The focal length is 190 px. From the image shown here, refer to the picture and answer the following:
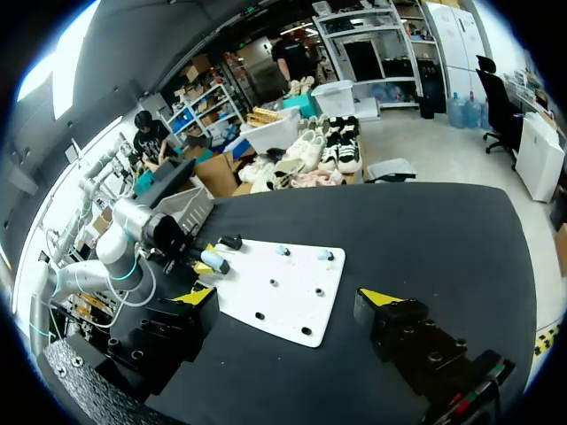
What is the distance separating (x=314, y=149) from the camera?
92.9 cm

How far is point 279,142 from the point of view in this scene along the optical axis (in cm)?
119.7

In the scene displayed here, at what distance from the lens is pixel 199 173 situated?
1.704 metres

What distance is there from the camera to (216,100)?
9.758ft

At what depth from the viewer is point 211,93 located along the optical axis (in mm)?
2838

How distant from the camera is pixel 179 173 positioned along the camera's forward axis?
1308 mm

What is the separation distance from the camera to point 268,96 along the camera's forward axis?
3.249m

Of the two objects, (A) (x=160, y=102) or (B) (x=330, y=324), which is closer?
(B) (x=330, y=324)

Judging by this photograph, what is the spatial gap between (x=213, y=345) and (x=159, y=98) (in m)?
5.514

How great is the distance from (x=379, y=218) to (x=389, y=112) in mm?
2963

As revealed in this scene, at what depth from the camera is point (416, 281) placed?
0.209 m

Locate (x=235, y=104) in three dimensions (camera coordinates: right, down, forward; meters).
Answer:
(-0.981, -2.223, 2.906)

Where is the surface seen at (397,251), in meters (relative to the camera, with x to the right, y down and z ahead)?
(0.170, 0.045, 0.252)

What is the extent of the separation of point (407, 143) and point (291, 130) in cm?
138.1

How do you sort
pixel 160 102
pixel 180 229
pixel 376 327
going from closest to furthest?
pixel 376 327
pixel 180 229
pixel 160 102

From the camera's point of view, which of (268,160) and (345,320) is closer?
(345,320)

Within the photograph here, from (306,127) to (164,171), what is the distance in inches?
51.89

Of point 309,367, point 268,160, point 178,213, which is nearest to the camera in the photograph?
point 309,367

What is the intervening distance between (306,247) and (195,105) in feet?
14.029

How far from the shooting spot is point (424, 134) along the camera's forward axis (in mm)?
1582

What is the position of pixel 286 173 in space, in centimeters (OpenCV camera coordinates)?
(-0.4, -22.1, 81.9)

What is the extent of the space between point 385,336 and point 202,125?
4.404 meters
